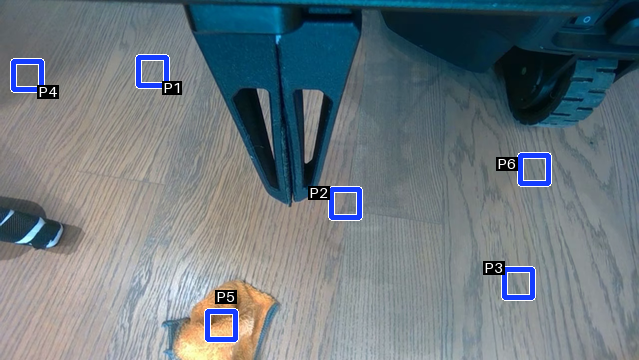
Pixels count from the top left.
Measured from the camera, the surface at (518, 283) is 41 cm away.
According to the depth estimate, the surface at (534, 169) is 46 cm from the camera.
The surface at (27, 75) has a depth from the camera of 48 cm.
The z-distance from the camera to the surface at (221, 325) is 30 cm.
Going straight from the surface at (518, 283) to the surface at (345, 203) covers 24 cm.
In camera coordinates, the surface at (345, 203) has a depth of 44 cm.
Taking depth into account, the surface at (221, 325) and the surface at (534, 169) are 46 cm apart.
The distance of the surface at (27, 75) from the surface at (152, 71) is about 18 cm.
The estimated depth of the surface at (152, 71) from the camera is 49 cm.
